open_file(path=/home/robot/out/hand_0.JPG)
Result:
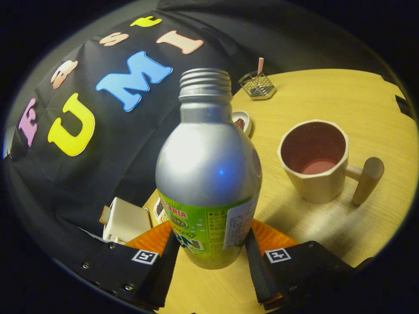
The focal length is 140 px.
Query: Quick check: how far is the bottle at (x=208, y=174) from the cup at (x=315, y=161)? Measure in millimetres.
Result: 216
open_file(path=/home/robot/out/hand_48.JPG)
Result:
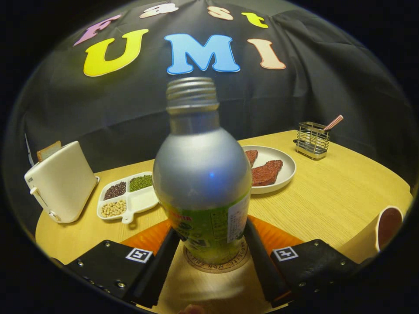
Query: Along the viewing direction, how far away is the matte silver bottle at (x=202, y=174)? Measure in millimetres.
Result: 65
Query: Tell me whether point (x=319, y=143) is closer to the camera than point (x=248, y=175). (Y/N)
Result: N.
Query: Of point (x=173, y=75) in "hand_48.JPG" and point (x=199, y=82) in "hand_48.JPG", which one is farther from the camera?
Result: point (x=173, y=75) in "hand_48.JPG"
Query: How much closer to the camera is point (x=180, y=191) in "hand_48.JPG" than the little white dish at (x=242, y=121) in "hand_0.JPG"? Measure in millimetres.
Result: 372
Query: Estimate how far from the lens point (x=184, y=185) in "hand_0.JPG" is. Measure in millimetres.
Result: 68
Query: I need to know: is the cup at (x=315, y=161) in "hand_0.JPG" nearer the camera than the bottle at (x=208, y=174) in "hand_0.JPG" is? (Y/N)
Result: N.
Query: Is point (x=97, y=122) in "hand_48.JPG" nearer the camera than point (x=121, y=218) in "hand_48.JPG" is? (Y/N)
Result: N.
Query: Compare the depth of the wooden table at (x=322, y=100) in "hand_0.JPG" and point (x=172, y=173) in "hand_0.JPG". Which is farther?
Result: wooden table at (x=322, y=100) in "hand_0.JPG"
